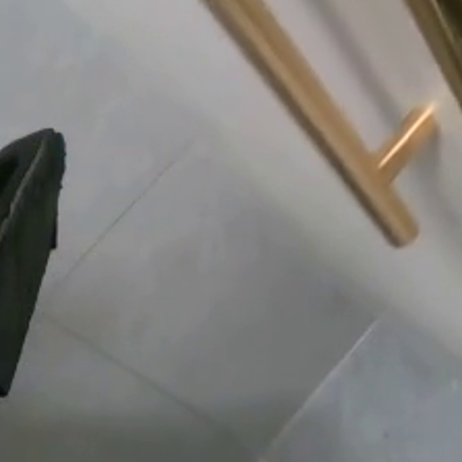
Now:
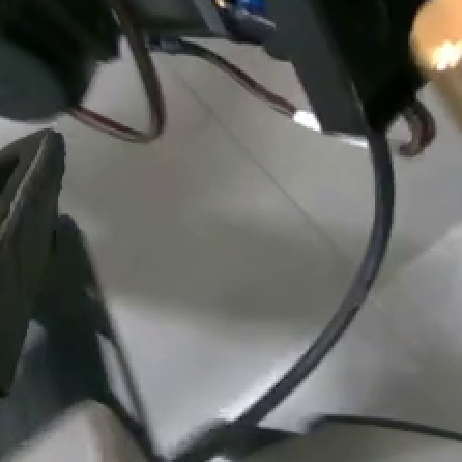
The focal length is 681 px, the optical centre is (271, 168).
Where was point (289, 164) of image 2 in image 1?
[137, 345]
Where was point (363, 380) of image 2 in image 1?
out of view
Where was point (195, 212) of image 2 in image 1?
[42, 417]
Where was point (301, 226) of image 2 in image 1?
[165, 405]
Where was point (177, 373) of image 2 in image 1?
out of view
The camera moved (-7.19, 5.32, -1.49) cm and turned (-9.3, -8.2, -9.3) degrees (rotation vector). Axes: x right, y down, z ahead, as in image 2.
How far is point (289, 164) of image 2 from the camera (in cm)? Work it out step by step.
Same point in image 1: (137, 345)
Lens distortion: small
With the camera's turn undone = (137, 345) rotated by (9.3, 8.2, 9.3) degrees = (221, 214)
Parallax in x = 221 - 289 = -68 px
Pixels from centre = 221 - 271 = -50 px
Depth = (focal length * move right - pixels from centre * move ahead) / parallax = (681 * (-7.19) - (-50) * (-1.49)) / (-68) = (-4896.39 - 74.5) / (-68) = -4970.89 / (-68) = 73.1 cm
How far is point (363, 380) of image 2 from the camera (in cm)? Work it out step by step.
Same point in image 1: out of view, so can't triangulate
Depth ≈ 85.2 cm
